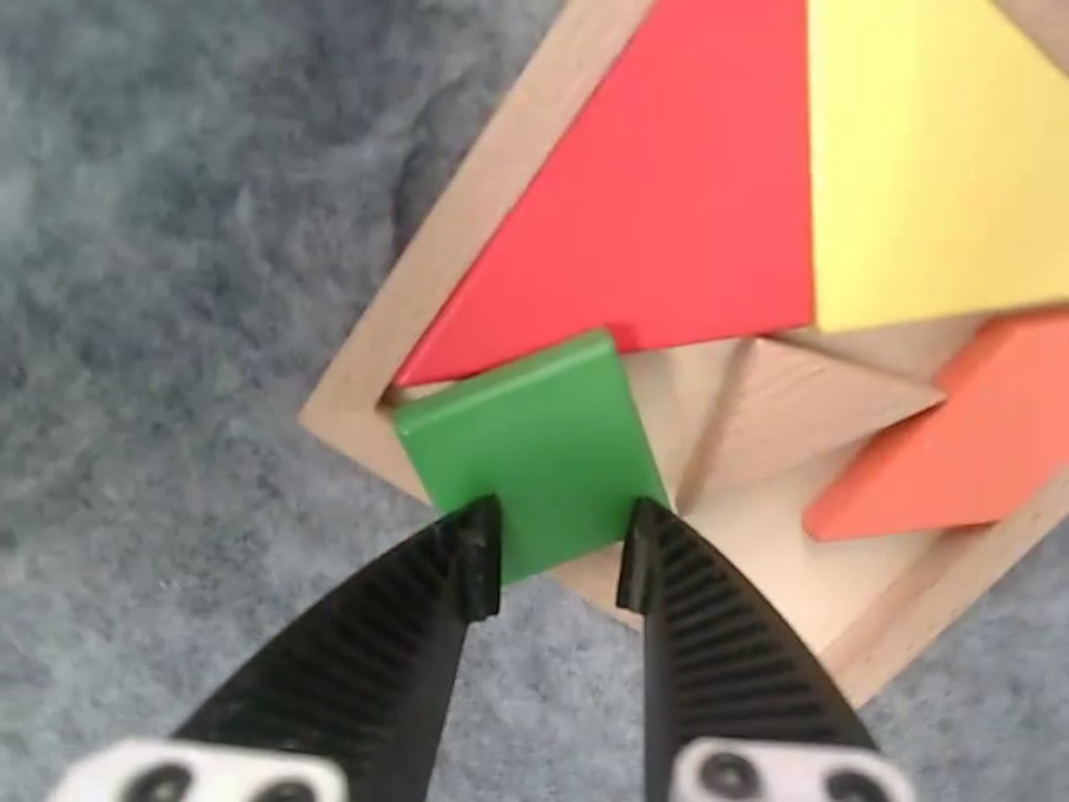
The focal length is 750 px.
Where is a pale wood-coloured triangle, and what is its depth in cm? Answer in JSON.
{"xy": [795, 401], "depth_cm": 13.2}
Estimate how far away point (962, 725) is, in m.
0.163
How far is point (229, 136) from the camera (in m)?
0.120
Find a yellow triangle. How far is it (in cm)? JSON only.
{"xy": [941, 109], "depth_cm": 11.4}
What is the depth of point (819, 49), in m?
0.111
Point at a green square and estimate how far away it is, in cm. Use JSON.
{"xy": [543, 433], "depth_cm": 12.0}
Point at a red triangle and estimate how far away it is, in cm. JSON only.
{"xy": [658, 229], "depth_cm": 11.8}
